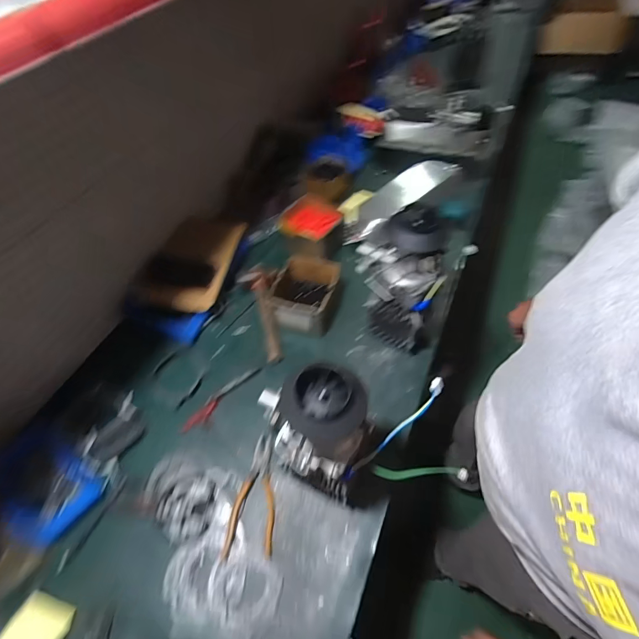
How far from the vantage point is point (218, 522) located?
2.094 ft

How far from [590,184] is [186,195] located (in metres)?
2.280

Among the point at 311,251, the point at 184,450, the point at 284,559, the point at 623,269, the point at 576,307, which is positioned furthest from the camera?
the point at 311,251

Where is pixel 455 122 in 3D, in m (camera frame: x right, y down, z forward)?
(0.440, -0.635, 1.168)

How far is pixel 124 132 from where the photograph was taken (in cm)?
105.8

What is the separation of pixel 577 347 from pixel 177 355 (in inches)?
30.83

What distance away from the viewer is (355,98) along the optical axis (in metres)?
1.504

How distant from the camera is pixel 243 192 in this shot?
3.982 ft

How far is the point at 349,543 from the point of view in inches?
24.20

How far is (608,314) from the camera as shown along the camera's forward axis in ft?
0.709

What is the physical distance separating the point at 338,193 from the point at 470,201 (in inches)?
16.70

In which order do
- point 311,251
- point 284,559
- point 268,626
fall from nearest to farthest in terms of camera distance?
point 268,626
point 284,559
point 311,251

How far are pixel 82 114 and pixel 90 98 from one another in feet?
0.241

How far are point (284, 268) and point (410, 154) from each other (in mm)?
684

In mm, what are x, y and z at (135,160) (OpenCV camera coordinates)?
(-581, -504, 1143)

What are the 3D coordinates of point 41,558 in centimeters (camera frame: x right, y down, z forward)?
(-46.6, 39.9, 60.5)

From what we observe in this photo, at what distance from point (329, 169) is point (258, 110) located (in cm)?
56.9

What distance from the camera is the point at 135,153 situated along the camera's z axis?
3.693 ft

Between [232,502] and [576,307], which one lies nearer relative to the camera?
[576,307]

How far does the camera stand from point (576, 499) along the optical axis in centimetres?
22.7

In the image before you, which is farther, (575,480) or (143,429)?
(143,429)

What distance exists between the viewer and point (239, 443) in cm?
73.0
